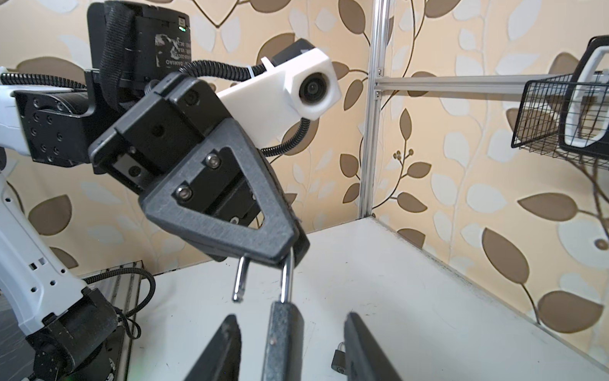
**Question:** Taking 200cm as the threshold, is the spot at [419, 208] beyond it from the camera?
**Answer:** No.

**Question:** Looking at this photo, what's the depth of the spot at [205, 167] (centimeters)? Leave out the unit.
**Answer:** 13.2

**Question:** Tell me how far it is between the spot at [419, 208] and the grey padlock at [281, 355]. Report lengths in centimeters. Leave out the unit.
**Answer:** 76.3

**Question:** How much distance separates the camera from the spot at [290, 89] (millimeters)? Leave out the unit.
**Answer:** 161

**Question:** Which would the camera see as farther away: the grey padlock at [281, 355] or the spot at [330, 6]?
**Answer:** spot at [330, 6]

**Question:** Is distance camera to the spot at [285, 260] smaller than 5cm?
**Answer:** No.

